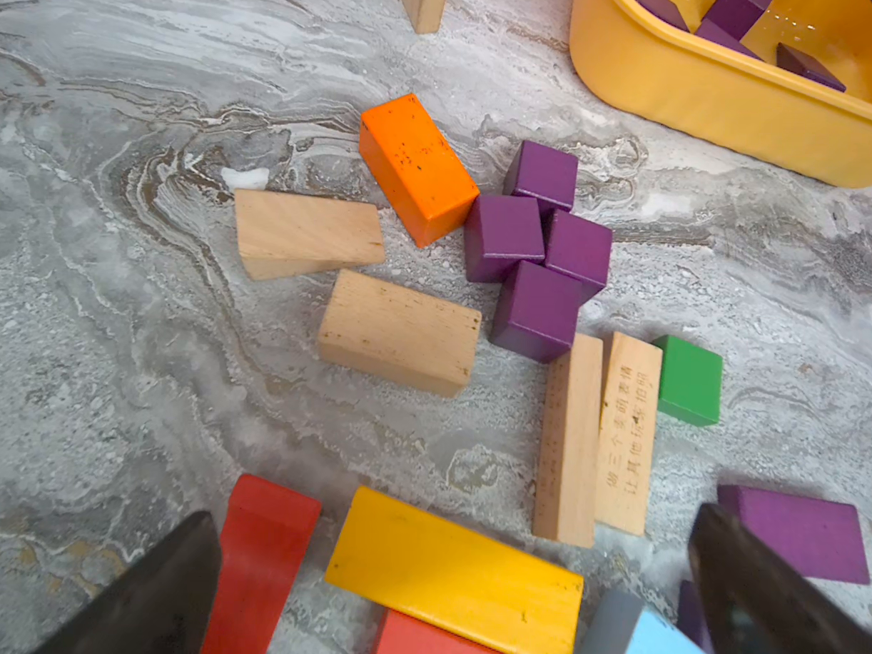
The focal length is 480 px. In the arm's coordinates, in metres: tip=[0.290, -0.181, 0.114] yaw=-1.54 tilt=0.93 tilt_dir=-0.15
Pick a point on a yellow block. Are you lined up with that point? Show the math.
Yellow block: pixel (422, 565)
Spot straight below the gripper: (399, 516)
Gap right in the picture ≈ 0.009 m
Gap up in the picture ≈ -0.014 m
Picture right, in the arm's axes = (cos(yaw), sin(yaw)) = (cos(-1.54), sin(-1.54)) = (0.031, -1.000)
Picture up, in the arm's axes = (-sin(yaw), cos(yaw)) = (1.000, 0.031)
Move = gap right × picture right + gap up × picture up = 0.009 × (0.031, -1.000) + (-0.014) × (1.000, 0.031) = (-0.014, -0.009) m
Goal = tip + move = (0.290, -0.181) + (-0.014, -0.009) = (0.276, -0.190) m
Length of the move = √((-0.014)² + (-0.009)²) = 0.017 m
Lined up (within 0.02 m)? 0.017 < 0.02, so yes
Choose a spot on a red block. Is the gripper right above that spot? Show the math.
Red block: pixel (270, 524)
Spot straight below the gripper: (399, 516)
Gap right in the picture ≈ -0.043 m
Gap up in the picture ≈ -0.001 m
Picture right, in the arm's axes = (cos(yaw), sin(yaw)) = (cos(-1.54), sin(-1.54)) = (0.031, -1.000)
Picture up, in the arm's axes = (-sin(yaw), cos(yaw)) = (1.000, 0.031)
Move = gap right × picture right + gap up × picture up = -0.043 × (0.031, -1.000) + (-0.001) × (1.000, 0.031) = (-0.002, 0.043) m
Goal = tip + move = (0.290, -0.181) + (-0.002, 0.043) = (0.288, -0.138) m
Length of the move = √((-0.002)² + 0.043²) = 0.043 m
Lined up (within 0.02 m)? 0.043 ≥ 0.02, so no
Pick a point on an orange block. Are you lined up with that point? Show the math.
Orange block: pixel (422, 176)
Spot straight below the gripper: (399, 516)
Gap right in the picture ≈ 0.003 m
Gap up in the picture ≈ 0.128 m
Picture right, in the arm's axes = (cos(yaw), sin(yaw)) = (cos(-1.54), sin(-1.54)) = (0.031, -1.000)
Picture up, in the arm's axes = (-sin(yaw), cos(yaw)) = (1.000, 0.031)
Move = gap right × picture right + gap up × picture up = 0.003 × (0.031, -1.000) + 0.128 × (1.000, 0.031) = (0.128, 0.001) m
Goal = tip + move = (0.290, -0.181) + (0.128, 0.001) = (0.418, -0.180) m
Length of the move = √(0.128² + 0.001²) = 0.128 m
Lined up (within 0.02 m)? 0.128 ≥ 0.02, so no
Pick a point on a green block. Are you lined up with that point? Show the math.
Green block: pixel (693, 366)
Spot straight below the gripper: (399, 516)
Gap right in the picture ≈ 0.134 m
Gap up in the picture ≈ 0.057 m
Picture right, in the arm's axes = (cos(yaw), sin(yaw)) = (cos(-1.54), sin(-1.54)) = (0.031, -1.000)
Picture up, in the arm's axes = (-sin(yaw), cos(yaw)) = (1.000, 0.031)
Move = gap right × picture right + gap up × picture up = 0.134 × (0.031, -1.000) + 0.057 × (1.000, 0.031) = (0.061, -0.132) m
Goal = tip + move = (0.290, -0.181) + (0.061, -0.132) = (0.351, -0.313) m
Length of the move = √(0.061² + (-0.132)²) = 0.145 m
Lined up (within 0.02 m)? 0.145 ≥ 0.02, so no
